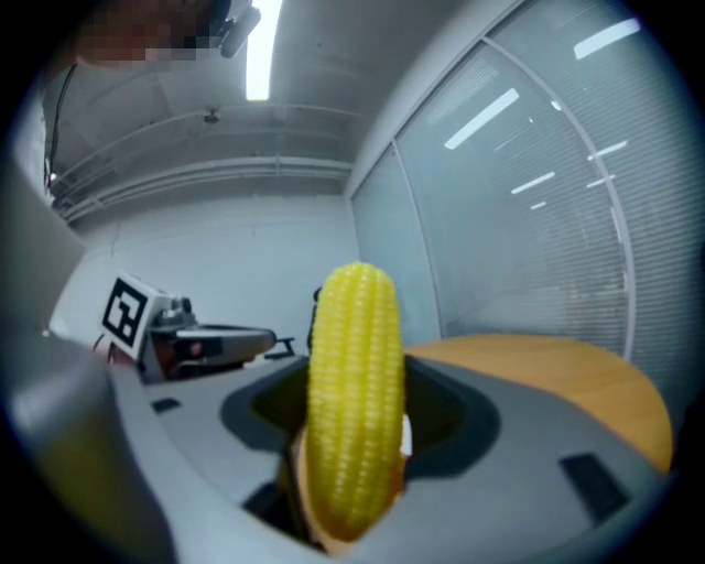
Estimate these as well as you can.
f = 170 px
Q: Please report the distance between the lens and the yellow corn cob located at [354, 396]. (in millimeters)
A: Roughly 66 millimeters.
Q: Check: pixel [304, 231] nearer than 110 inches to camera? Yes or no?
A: Yes.
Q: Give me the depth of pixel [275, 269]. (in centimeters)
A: Roughly 198.8 centimeters from the viewpoint.
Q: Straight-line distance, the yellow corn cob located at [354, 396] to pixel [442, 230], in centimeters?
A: Looks like 116.5 centimeters.
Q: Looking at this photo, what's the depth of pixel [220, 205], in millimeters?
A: Looks like 1828 millimeters.
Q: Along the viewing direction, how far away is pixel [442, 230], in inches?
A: About 39.8 inches.
